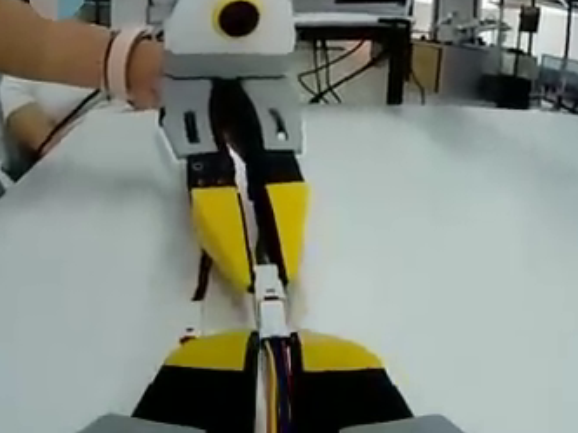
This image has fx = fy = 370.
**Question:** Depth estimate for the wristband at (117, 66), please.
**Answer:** 25.6 centimeters.

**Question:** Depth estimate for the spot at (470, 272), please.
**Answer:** 21.0 centimeters.

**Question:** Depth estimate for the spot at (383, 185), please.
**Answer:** 32.0 centimeters.

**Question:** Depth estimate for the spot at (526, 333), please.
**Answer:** 16.1 centimeters.

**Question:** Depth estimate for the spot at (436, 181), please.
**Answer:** 32.9 centimeters.

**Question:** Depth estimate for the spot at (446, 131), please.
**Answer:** 48.4 centimeters.

